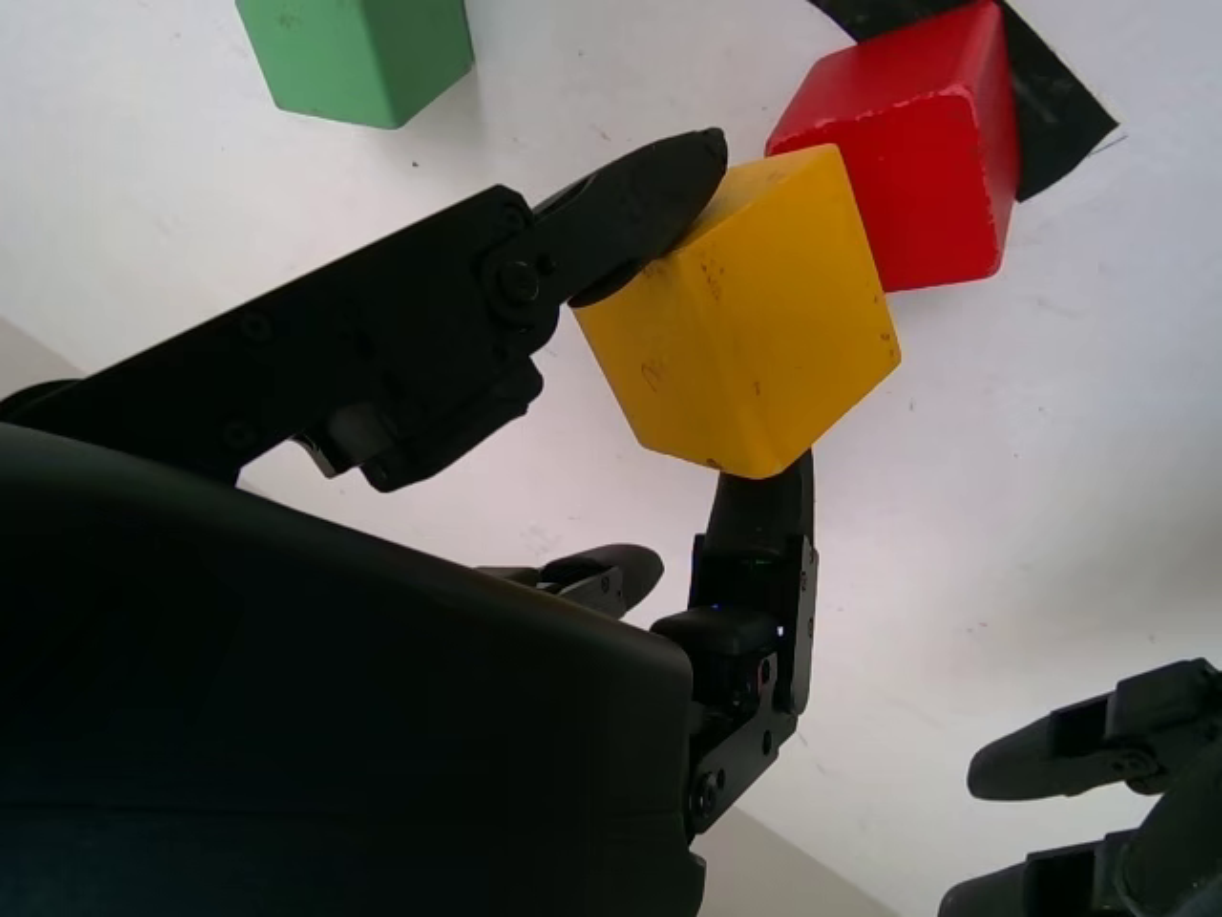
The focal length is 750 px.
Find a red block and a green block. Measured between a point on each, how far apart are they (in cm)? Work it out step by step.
Red block: pixel (913, 104), depth ≈ 15.7 cm
Green block: pixel (363, 62), depth ≈ 20.9 cm
Gap across the image ≈ 13.9 cm
Depth gap = 20.9 − 15.7 = 5.2 cm
Total distance = √(gap across the image² + depth gap²) = √(13.9² + 5.2²) = 14.8 cm
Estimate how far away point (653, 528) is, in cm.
41.9
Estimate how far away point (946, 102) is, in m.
0.155
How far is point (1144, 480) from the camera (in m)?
0.261
